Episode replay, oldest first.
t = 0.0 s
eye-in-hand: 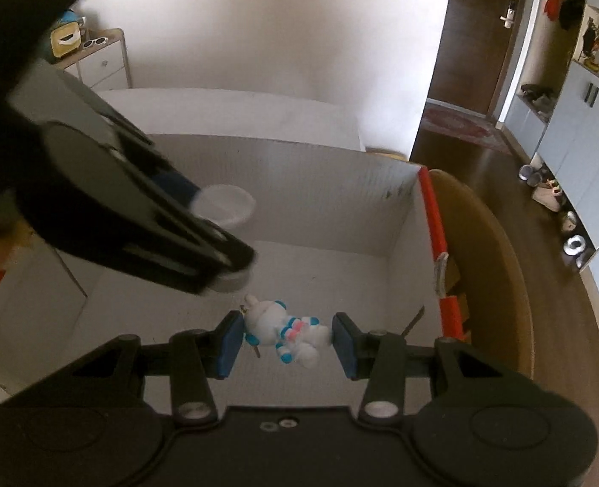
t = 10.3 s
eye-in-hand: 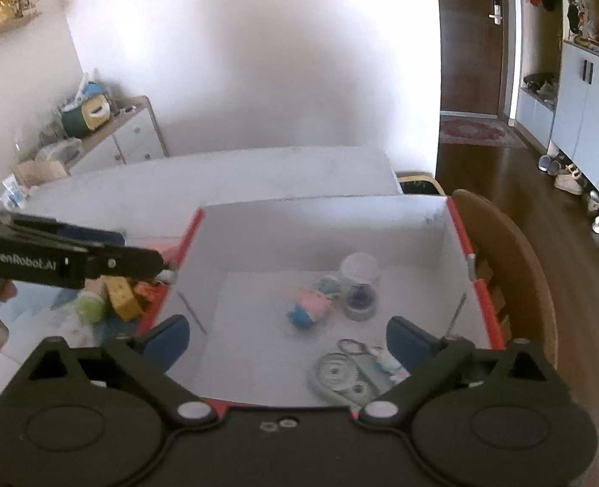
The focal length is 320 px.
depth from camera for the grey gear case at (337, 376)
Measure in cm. Approx. 26.7 cm.
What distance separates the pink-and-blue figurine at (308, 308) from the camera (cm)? Approx. 30.9 cm.
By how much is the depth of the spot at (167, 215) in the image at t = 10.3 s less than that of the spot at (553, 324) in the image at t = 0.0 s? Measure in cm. 49.4 cm.
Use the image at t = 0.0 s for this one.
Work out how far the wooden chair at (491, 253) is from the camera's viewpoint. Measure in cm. Approx. 27.7 cm.
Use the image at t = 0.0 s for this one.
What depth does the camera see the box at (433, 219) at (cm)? Approx. 19.0 cm.
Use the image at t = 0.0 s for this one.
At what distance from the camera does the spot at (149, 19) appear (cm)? Approx. 92.8 cm.
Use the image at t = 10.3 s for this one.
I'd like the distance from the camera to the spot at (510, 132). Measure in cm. Approx. 196.4 cm.
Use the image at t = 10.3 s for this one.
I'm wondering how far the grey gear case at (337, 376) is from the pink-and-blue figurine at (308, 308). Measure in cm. Approx. 7.5 cm.
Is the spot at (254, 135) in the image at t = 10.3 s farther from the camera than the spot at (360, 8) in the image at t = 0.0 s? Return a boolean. True
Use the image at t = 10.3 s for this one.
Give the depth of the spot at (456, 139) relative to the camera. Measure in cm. Approx. 193.9 cm.
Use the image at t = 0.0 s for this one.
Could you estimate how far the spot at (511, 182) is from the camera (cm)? Approx. 159.8 cm.
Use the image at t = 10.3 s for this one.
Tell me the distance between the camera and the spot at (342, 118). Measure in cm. Approx. 116.4 cm.
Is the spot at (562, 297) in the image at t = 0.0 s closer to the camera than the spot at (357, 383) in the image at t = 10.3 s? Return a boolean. False
